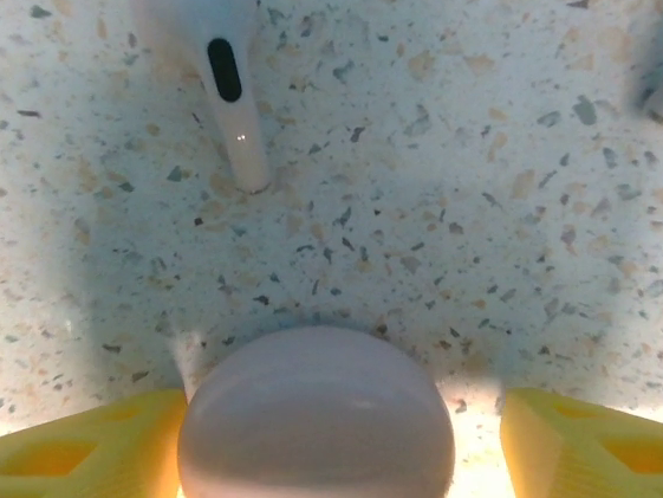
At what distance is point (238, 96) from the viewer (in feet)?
0.197

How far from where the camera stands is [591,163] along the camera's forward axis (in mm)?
77

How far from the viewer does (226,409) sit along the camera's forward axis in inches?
2.94

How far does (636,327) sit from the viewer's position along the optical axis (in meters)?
0.089

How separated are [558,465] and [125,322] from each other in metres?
0.078

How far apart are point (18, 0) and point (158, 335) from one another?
2.29 inches

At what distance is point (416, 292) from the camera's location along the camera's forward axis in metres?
0.085

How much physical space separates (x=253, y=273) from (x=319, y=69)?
1.44 inches

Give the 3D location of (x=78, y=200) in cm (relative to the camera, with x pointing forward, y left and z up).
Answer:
(7.8, 4.3, 0.8)

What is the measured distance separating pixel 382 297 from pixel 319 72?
0.041 m

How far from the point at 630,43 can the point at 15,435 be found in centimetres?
11.3

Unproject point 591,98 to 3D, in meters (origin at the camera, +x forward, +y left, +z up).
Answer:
(0.073, -0.042, 0.024)

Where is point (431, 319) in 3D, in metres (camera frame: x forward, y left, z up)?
(0.088, -0.019, -0.013)

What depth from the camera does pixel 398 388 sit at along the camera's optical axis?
7.6 cm

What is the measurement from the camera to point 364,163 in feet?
0.250

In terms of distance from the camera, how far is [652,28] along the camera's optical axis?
69 millimetres

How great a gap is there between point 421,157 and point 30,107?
0.063m

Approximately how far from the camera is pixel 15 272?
83 mm
